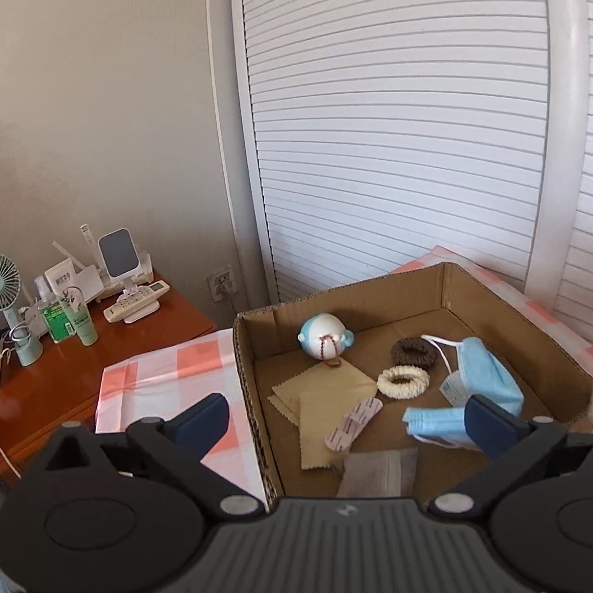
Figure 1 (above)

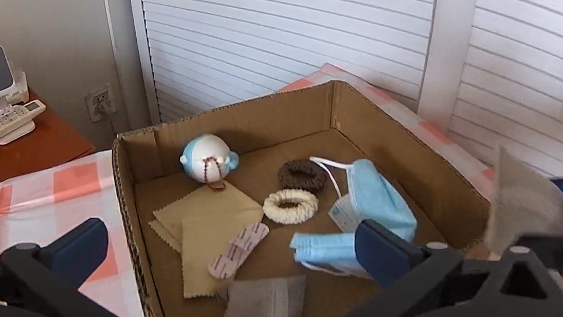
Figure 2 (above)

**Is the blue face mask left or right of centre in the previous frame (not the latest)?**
right

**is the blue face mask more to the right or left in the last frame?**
right

